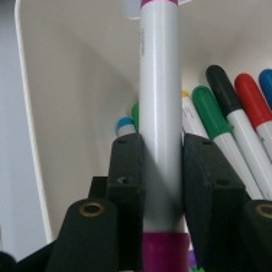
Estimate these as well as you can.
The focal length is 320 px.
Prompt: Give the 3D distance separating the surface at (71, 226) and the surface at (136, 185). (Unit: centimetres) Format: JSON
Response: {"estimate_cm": 1.9}

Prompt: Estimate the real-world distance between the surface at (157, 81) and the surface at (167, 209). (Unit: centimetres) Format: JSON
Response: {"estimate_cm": 4.4}

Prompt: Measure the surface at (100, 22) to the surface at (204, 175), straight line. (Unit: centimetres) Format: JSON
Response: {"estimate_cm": 14.4}

